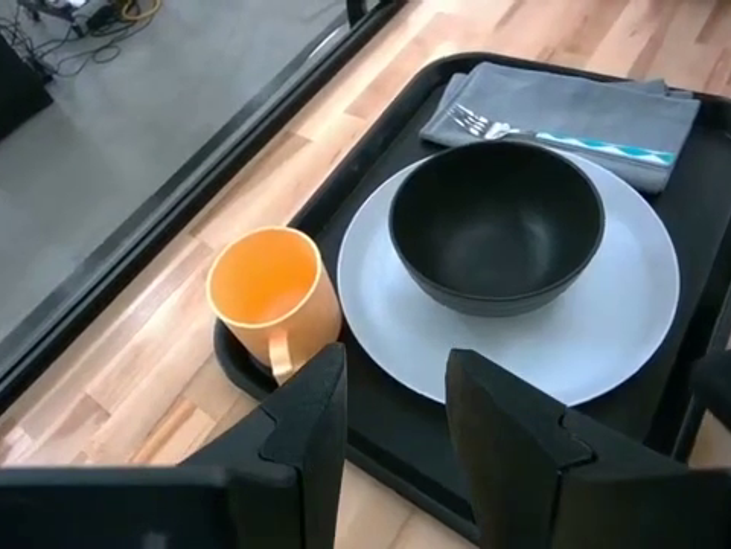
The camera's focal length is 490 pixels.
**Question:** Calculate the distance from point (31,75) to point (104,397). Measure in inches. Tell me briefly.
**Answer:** The distance from point (31,75) to point (104,397) is 101.2 in.

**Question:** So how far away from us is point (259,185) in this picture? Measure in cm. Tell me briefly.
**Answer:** The camera is separated from point (259,185) by 54.0 cm.

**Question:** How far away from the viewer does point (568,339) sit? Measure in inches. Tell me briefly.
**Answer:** Relative to the camera, point (568,339) sits at a depth of 14.6 in.

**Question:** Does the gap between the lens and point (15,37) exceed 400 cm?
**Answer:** no

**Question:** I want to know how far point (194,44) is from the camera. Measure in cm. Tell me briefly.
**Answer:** In camera coordinates, point (194,44) has a depth of 255.1 cm.

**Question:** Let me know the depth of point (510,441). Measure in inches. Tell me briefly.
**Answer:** Relative to the camera, point (510,441) sits at a depth of 2.8 in.

